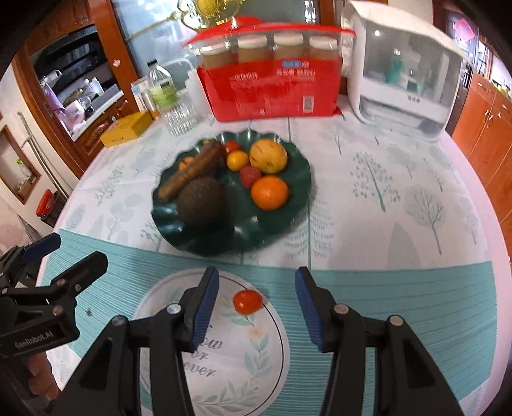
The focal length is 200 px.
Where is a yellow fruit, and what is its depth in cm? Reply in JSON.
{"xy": [268, 156], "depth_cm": 25.8}
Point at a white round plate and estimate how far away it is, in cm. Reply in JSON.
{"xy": [243, 368], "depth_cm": 16.5}
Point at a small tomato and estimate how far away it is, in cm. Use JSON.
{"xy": [246, 301], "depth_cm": 18.4}
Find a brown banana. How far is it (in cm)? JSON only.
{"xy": [192, 174], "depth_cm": 24.7}
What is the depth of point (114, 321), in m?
0.06
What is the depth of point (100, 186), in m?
0.37
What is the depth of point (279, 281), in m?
0.21
